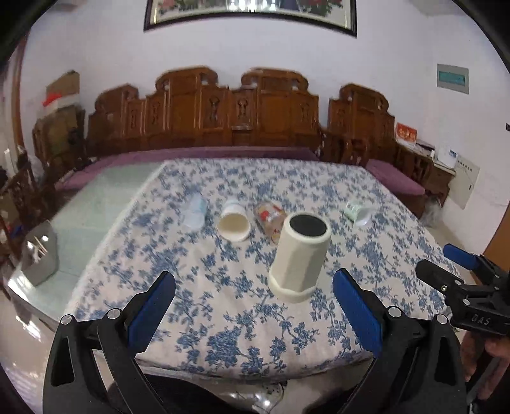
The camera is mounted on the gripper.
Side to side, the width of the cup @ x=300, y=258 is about 72 millimetres.
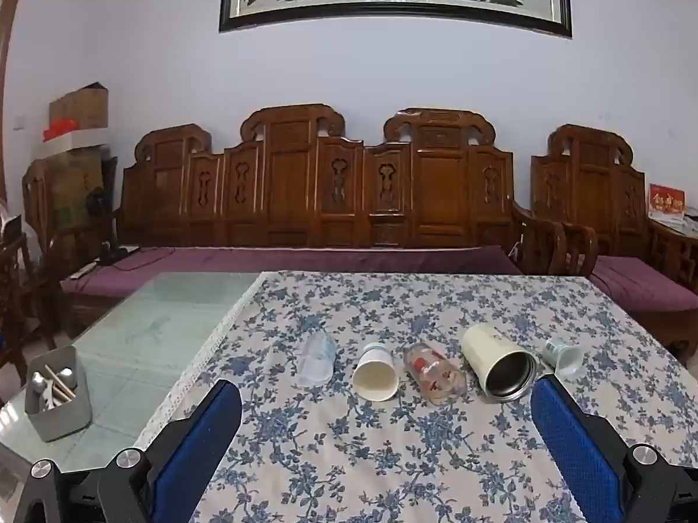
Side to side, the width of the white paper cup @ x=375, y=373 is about 69 millimetres.
